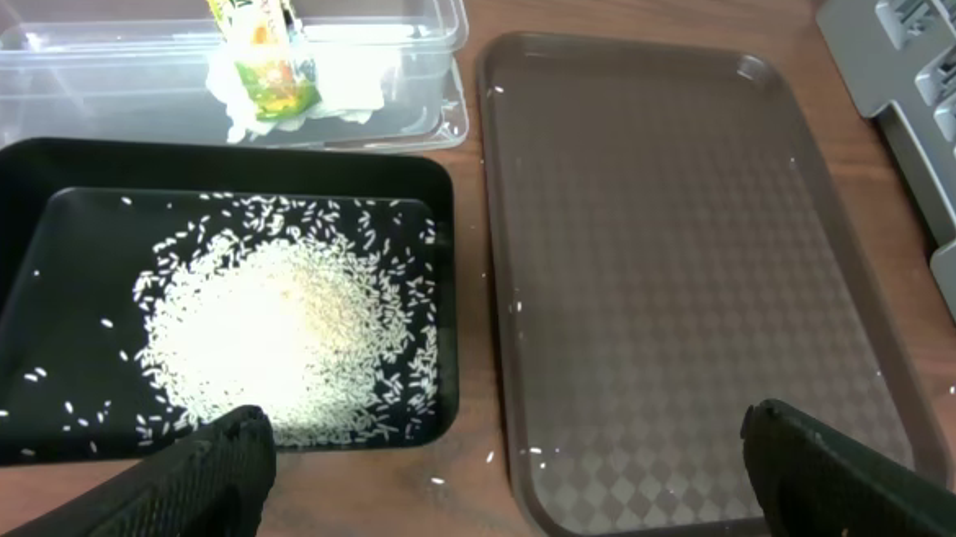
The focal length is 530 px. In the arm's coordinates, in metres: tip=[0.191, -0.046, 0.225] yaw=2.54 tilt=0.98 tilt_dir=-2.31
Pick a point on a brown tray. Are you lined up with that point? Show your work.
Brown tray: at (692, 307)
Where the gripper would land if lowered vertically: (421, 503)
Offset right in the picture ≈ 0.184 m
Offset up in the picture ≈ 0.131 m
Picture right, in the arm's axes = (cos(yaw), sin(yaw)) = (cos(2.54), sin(2.54)) = (-0.824, 0.566)
Picture up, in the arm's axes = (-sin(yaw), cos(yaw)) = (-0.566, -0.824)
Move = offset right × picture right + offset up × picture up = 0.184 × (-0.824, 0.566) + 0.131 × (-0.566, -0.824) = (-0.226, -0.004) m
Goal = tip + move = (0.191, -0.046) + (-0.226, -0.004) = (-0.035, -0.050) m
Length of the move = √((-0.226)² + (-0.004)²) = 0.226 m
Lined up (within 0.02 m)? 0.226 ≥ 0.02, so no
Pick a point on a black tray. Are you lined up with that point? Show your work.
Black tray: at (64, 245)
Where the gripper would land if lowered vertically: (421, 503)
Offset right in the picture ≈ -0.233 m
Offset up in the picture ≈ 0.140 m
Picture right, in the arm's axes = (cos(yaw), sin(yaw)) = (cos(2.54), sin(2.54)) = (-0.824, 0.566)
Picture up, in the arm's axes = (-sin(yaw), cos(yaw)) = (-0.566, -0.824)
Move = offset right × picture right + offset up × picture up = -0.233 × (-0.824, 0.566) + 0.140 × (-0.566, -0.824) = (0.113, -0.247) m
Goal = tip + move = (0.191, -0.046) + (0.113, -0.247) = (0.304, -0.293) m
Length of the move = √(0.113² + (-0.247)²) = 0.272 m
Lined up (within 0.02 m)? 0.272 ≥ 0.02, so no
